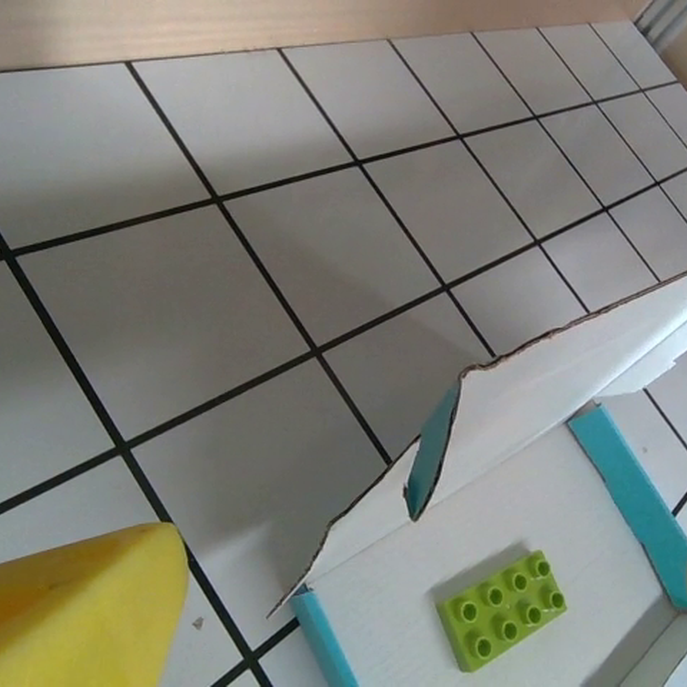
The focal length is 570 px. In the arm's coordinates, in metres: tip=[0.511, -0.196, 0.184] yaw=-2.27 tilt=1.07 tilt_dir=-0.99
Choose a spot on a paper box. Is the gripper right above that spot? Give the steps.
Paper box: pixel (503, 480)
Spot straight below the gripper: (237, 628)
Offset right in the picture: about 0.130 m
Offset up in the picture: about 0.080 m
Picture right, in the arm's axes = (cos(yaw), sin(yaw)) = (cos(-2.27), sin(-2.27)) = (-0.644, -0.765)
Picture up, in the arm's axes = (-sin(yaw), cos(yaw)) = (0.765, -0.644)
Move = offset right * picture right + offset up * picture up = 0.130 * (-0.644, -0.765) + 0.080 * (0.765, -0.644) = (-0.023, -0.151) m
Goal = tip + move = (0.511, -0.196) + (-0.023, -0.151) = (0.488, -0.347) m
Distance to move = sqrt((-0.023)^2 + (-0.151)^2) = 0.153 m
Lined up (within 0.02 m)? 0.153 >= 0.02, so no
